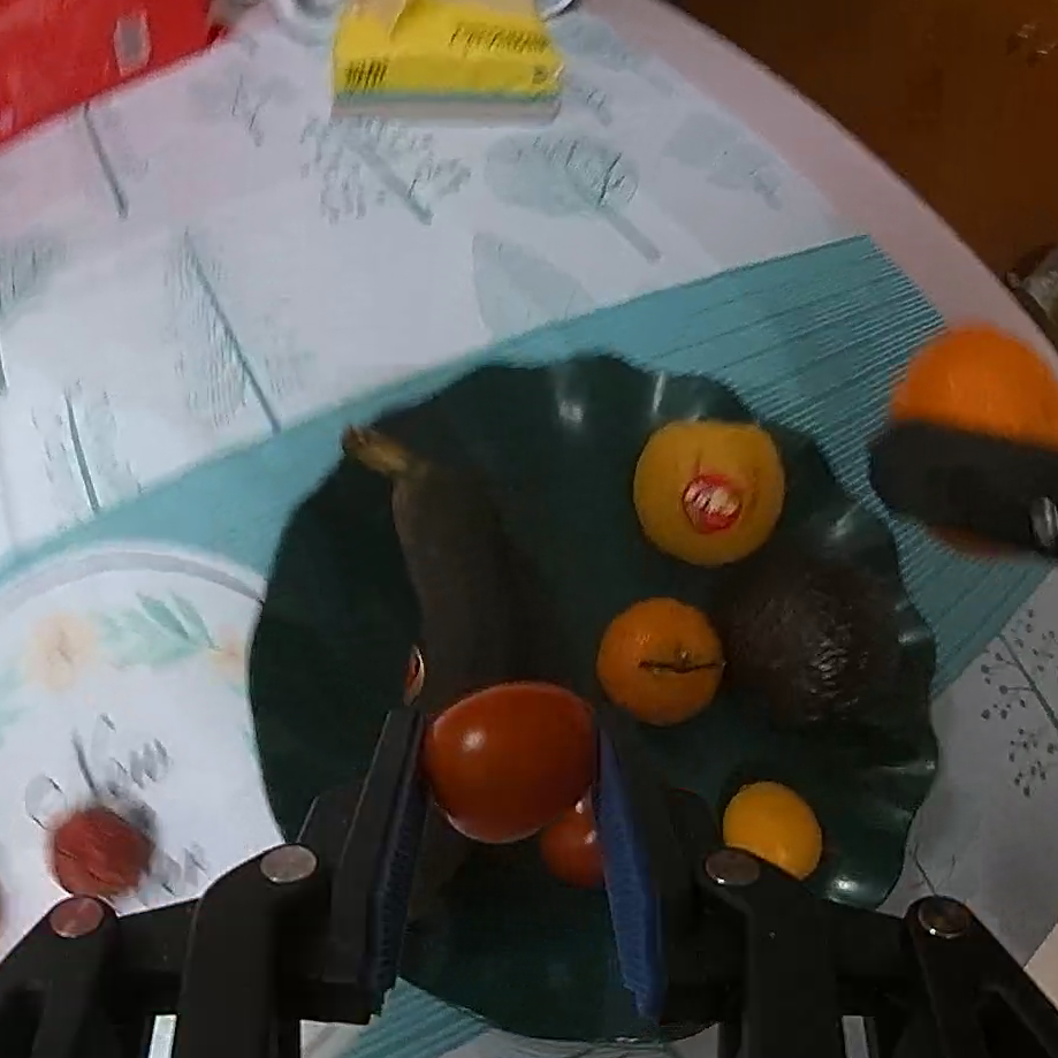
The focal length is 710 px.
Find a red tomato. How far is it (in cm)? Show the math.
Pixel: (511, 774)
Endpoints: (432, 789), (596, 731)
Size in pixels = √((596 - 432)² + (789 - 731)²) = 174 px
Physical size ≈ 2.7 cm
Depth = focal length × physical size / size in pixels = 710 × 2.7 / 174 = 11.0 cm
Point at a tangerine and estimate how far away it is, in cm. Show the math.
Pixel: (657, 657)
Endpoints: (602, 637), (720, 684)
Size in pixels = √((720 - 602)² + (684 - 637)²) = 127 px
Physical size ≈ 3.8 cm
Depth = focal length × physical size / size in pixels = 710 × 3.8 / 127 = 21.2 cm
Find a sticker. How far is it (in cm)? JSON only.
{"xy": [710, 489], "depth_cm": 21.5}
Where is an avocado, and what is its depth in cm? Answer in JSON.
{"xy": [820, 642], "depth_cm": 19.2}
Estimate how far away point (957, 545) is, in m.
0.105
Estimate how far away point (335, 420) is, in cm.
26.9
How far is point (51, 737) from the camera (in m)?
0.204
